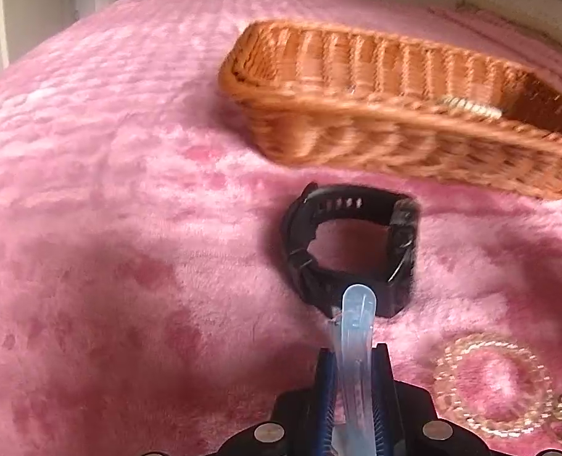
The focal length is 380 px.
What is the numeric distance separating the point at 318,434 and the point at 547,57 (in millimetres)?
1117

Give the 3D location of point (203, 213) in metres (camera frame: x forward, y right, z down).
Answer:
(0.196, -0.040, -0.008)

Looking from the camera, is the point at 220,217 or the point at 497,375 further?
the point at 220,217

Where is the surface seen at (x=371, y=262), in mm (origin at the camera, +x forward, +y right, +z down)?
(176, 43, 16)

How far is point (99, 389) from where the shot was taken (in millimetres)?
119

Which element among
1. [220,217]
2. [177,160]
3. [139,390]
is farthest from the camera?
[177,160]

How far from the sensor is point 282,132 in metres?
0.208

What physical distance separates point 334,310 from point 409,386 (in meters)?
0.058

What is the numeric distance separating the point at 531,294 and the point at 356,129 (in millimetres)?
128

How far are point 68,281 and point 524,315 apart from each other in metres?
0.217

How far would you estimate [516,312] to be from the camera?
0.153 metres

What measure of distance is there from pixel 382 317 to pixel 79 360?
0.410 feet

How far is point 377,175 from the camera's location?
0.769 ft

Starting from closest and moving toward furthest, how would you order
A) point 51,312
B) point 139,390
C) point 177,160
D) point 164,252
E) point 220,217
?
point 139,390 < point 51,312 < point 164,252 < point 220,217 < point 177,160

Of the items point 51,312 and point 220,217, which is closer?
point 51,312

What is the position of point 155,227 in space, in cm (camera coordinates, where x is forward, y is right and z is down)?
(18.6, -6.4, -0.1)

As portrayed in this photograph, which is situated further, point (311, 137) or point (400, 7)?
point (400, 7)

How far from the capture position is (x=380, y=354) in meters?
0.106

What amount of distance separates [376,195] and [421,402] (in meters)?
0.114

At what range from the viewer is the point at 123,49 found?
451mm

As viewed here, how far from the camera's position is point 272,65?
0.317 m

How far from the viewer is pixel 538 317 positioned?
15.1 centimetres

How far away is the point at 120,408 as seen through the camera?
0.375 feet
